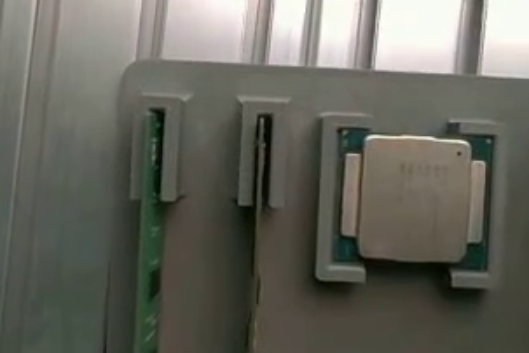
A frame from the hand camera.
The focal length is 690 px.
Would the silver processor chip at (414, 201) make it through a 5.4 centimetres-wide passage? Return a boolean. True
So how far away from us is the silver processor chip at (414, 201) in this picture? ~23.6 centimetres.
